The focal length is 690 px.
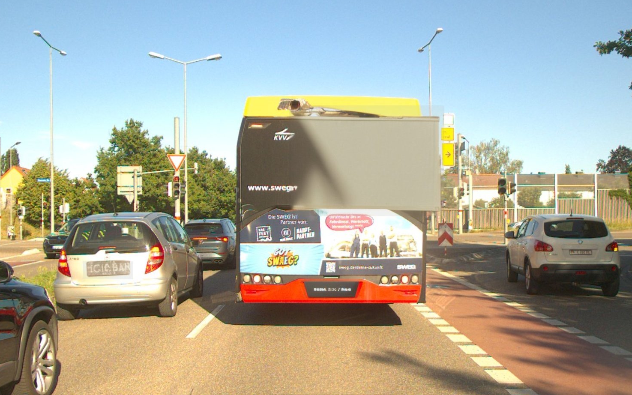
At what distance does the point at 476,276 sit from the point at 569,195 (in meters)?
51.5

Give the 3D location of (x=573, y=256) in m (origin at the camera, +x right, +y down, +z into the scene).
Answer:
(4.92, 1.07, 13.03)

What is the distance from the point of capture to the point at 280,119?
29.6 feet

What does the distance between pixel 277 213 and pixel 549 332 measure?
3.93 meters

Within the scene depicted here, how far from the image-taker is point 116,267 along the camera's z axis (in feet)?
34.2

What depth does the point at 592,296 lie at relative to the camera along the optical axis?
1330cm

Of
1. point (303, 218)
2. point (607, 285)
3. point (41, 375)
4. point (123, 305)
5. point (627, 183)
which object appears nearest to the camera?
point (41, 375)

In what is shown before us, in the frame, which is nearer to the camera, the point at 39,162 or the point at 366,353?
the point at 366,353

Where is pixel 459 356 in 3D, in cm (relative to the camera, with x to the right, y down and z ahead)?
(159, 168, 761)

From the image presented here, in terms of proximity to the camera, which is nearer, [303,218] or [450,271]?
[303,218]

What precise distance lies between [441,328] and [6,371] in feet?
19.2

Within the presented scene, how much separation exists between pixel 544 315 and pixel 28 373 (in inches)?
310

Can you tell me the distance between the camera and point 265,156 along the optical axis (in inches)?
357

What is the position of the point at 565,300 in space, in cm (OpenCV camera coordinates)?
(464, 183, 1269)

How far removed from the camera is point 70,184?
70.5 meters

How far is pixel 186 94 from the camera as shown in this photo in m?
33.2

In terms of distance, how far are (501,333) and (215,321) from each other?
4.03 meters

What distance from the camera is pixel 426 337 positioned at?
8.72 metres

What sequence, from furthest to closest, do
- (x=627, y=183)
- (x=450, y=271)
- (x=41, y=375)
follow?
(x=627, y=183)
(x=450, y=271)
(x=41, y=375)

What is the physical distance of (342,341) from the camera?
8.49 metres

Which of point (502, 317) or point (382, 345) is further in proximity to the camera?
point (502, 317)

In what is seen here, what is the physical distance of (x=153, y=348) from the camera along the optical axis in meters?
8.16

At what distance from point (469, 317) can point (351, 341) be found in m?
2.85
